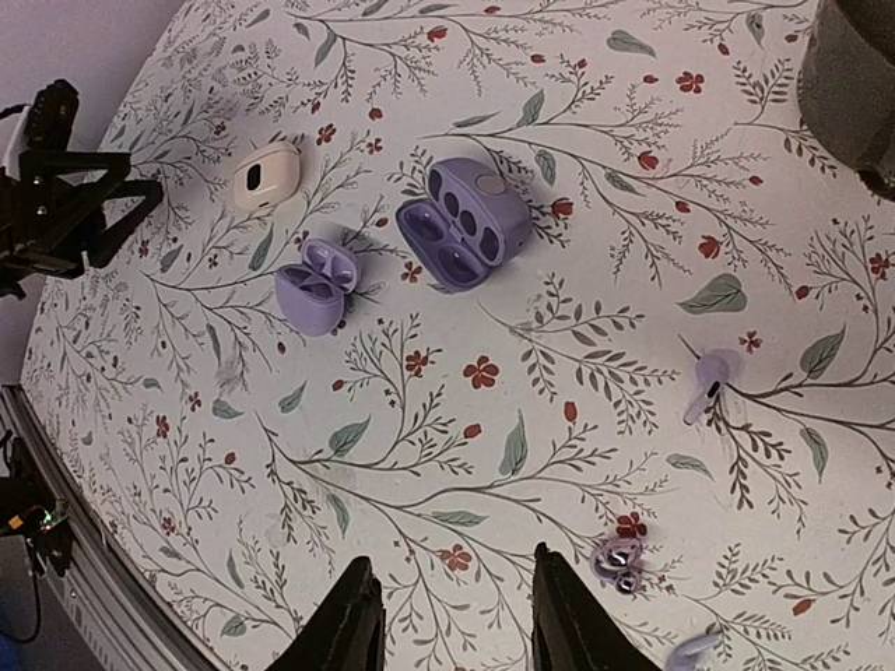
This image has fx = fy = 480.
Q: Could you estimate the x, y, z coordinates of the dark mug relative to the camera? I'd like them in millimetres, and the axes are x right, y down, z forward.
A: (179, -110, 152)
